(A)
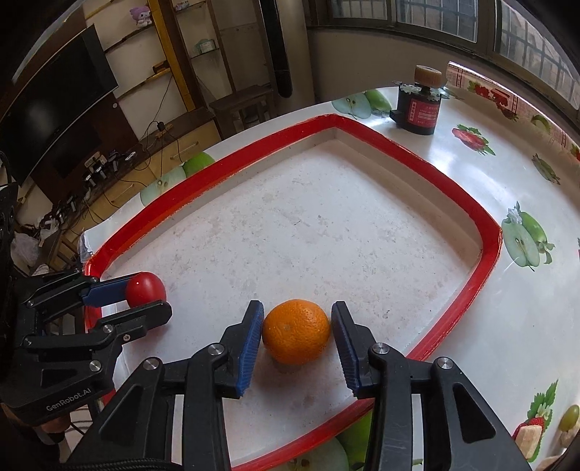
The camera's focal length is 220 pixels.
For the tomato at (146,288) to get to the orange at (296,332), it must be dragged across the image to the right.
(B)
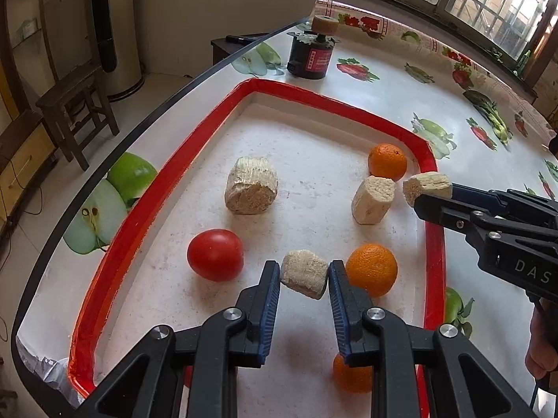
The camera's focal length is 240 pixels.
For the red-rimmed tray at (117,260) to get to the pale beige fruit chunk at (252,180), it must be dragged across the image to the right.
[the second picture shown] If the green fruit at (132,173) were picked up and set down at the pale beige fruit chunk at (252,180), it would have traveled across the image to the right.
